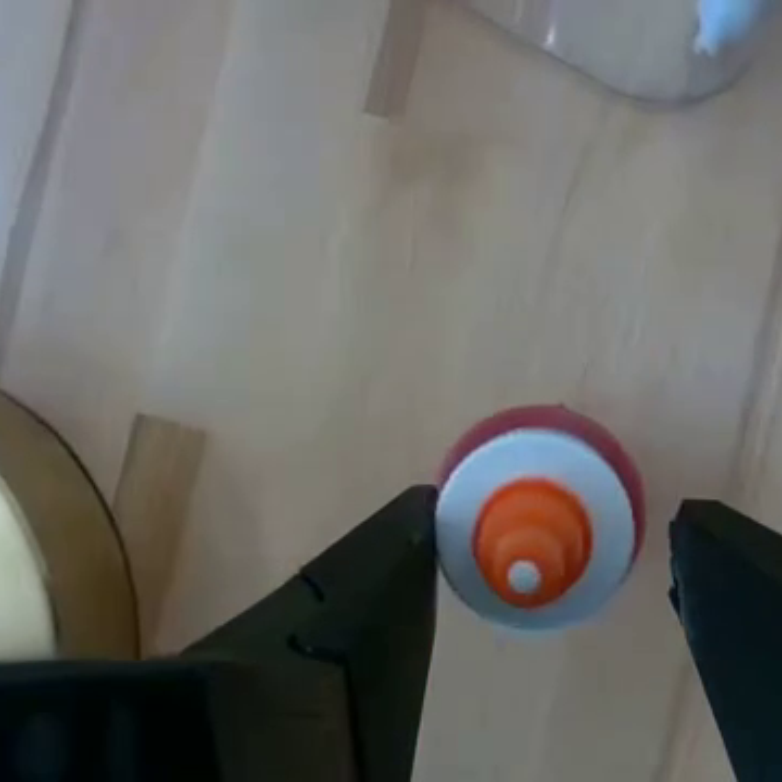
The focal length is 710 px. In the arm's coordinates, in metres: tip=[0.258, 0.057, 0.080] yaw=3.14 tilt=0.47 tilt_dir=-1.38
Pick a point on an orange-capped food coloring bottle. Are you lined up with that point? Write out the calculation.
Orange-capped food coloring bottle: at (537, 541)
Spot straight below the gripper: (564, 520)
Gap right in the image ≈ -0.004 m
Gap up in the image ≈ -0.002 m
Image right, in the arm's axes = (cos(yaw), sin(yaw)) = (cos(3.14), sin(3.14)) = (-1.000, 0.002)
Image up, in the arm's axes = (-sin(yaw), cos(yaw)) = (-0.002, -1.000)
Move = gap right × image right + gap up × image up = -0.004 × (-1.000, 0.002) + (-0.002) × (-0.002, -1.000) = (0.004, 0.002) m
Goal = tip + move = (0.258, 0.057) + (0.004, 0.002) = (0.262, 0.059) m
Distance to move = √(0.004² + 0.002²) = 0.004 m
Lined up (within 0.02 m)? 0.004 < 0.02, so yes
